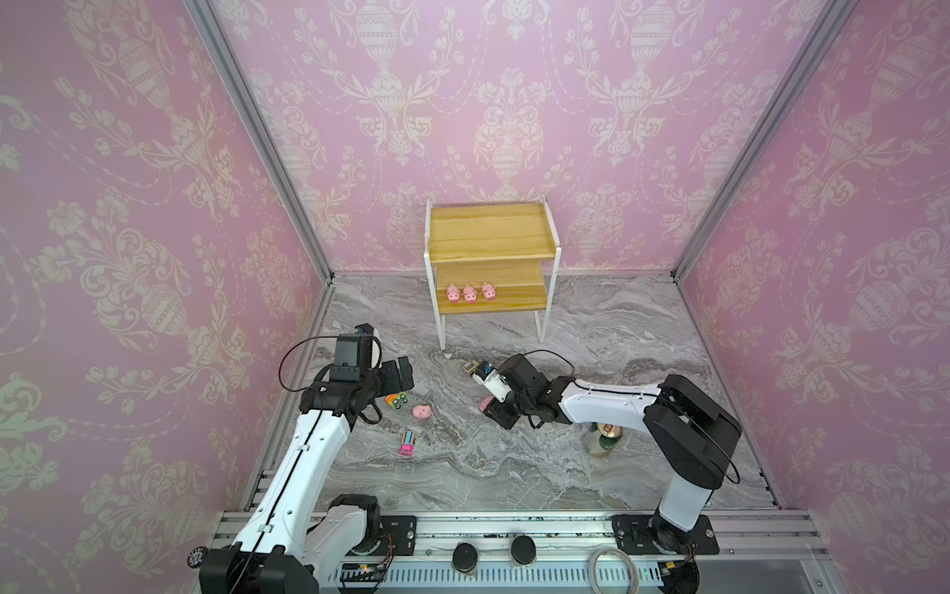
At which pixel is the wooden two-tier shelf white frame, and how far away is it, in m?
(479, 258), 0.803 m
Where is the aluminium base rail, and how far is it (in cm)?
(466, 533), 76.9 cm
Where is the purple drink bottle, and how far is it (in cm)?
(202, 560), 38.3 cm
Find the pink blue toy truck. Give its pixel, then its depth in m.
(407, 439), 0.853 m
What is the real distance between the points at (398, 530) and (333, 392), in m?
0.39
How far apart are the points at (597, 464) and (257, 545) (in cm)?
68.9
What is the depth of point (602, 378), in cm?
99.0
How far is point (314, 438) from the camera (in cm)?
49.4
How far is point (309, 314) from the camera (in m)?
1.18
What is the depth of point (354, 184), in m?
1.02
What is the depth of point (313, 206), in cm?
107.7
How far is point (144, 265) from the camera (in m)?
0.61
